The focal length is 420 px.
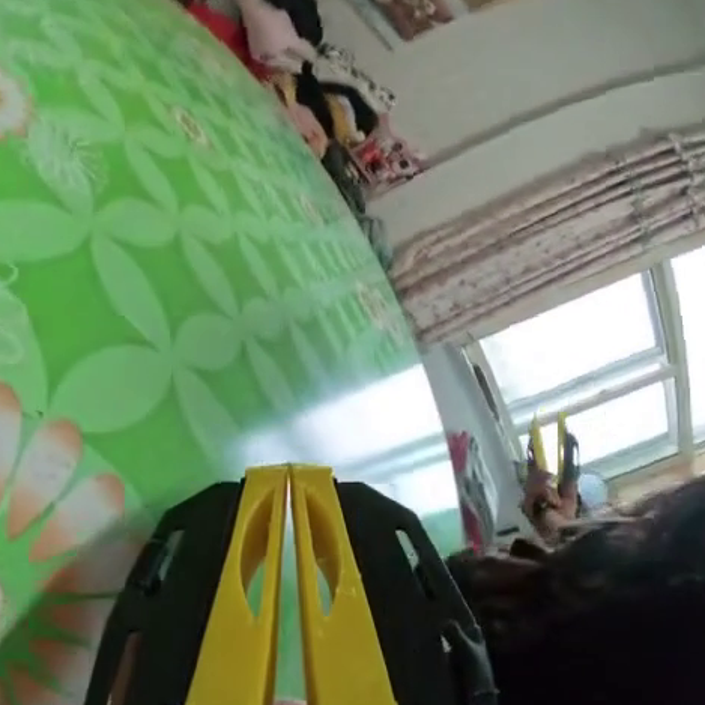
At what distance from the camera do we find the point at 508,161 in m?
2.608

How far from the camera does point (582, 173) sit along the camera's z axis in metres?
2.404

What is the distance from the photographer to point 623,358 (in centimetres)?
331.6

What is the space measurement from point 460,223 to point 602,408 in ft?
6.520

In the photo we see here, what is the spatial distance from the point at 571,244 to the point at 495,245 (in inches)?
19.79

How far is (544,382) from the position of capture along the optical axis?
3495 mm

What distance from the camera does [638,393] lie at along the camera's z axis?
326.1cm

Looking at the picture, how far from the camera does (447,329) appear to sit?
2776 millimetres

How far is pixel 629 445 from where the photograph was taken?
347.3 centimetres

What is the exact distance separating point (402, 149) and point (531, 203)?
863 millimetres

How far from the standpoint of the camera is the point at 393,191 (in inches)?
110.92

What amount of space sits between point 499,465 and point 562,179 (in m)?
2.079

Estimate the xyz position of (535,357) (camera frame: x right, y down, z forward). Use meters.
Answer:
(1.509, -0.024, 3.413)

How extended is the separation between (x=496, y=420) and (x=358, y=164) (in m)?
2.017

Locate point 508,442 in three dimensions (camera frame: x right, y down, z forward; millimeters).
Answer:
(1246, 649, 3217)

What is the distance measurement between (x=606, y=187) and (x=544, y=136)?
492mm

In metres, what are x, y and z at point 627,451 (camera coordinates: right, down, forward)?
(2.577, 0.732, 3.475)

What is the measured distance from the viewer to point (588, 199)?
241.9 centimetres
